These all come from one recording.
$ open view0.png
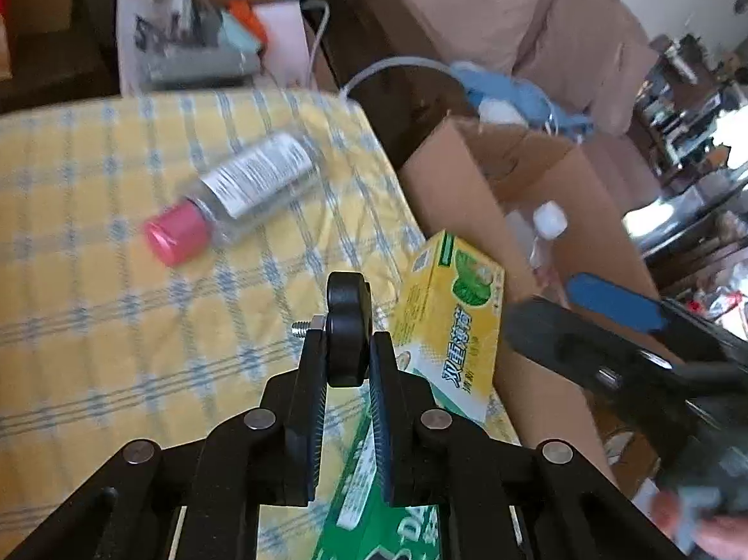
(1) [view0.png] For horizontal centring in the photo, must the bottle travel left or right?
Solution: right
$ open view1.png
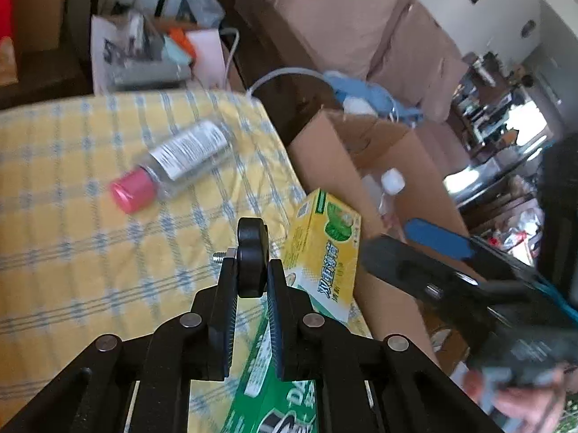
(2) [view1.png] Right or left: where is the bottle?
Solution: left
